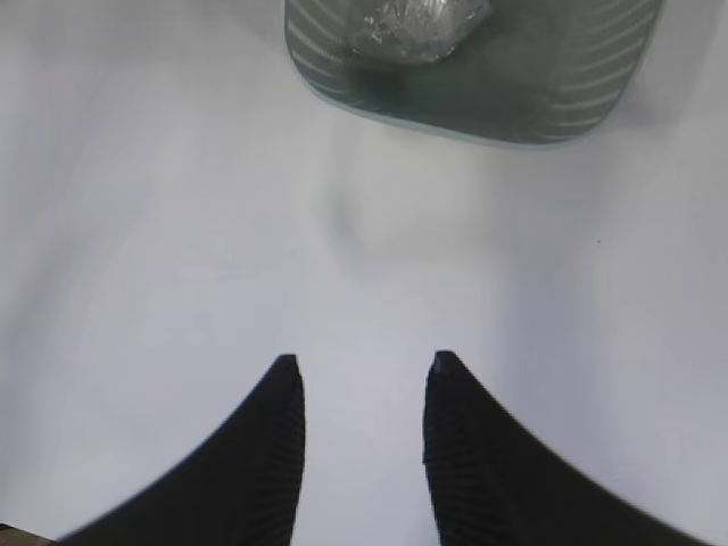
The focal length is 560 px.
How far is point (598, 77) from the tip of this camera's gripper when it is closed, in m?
0.21

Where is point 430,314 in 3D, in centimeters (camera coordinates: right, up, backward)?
(3.9, -3.8, -33.4)

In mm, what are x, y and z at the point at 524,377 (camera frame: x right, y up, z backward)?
(94, -75, -331)

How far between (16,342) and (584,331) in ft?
1.17

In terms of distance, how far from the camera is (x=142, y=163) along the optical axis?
34.7 cm

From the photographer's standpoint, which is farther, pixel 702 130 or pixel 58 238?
pixel 58 238

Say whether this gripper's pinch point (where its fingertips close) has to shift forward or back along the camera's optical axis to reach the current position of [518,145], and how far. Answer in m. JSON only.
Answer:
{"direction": "forward", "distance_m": 0.108}

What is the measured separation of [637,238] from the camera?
0.32 m

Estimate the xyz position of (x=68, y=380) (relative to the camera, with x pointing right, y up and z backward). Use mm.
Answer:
(-192, -84, -364)

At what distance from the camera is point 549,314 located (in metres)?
0.33

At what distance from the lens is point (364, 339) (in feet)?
1.11

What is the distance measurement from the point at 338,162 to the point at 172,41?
0.12m

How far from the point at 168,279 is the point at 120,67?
0.13 meters

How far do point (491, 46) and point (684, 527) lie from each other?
0.30 meters

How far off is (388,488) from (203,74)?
0.28 meters

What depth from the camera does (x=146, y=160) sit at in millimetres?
346

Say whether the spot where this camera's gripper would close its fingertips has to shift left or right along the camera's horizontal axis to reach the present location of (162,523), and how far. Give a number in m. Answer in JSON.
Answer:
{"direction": "left", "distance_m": 0.022}

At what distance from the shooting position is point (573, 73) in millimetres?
300

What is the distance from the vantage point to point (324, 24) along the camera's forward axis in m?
0.29

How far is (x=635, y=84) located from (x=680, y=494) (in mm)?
236

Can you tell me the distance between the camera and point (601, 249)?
32.1 centimetres

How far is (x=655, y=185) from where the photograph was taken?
31.5cm

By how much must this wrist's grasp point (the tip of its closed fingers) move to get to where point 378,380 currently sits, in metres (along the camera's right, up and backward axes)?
(0.009, -0.054, -0.220)
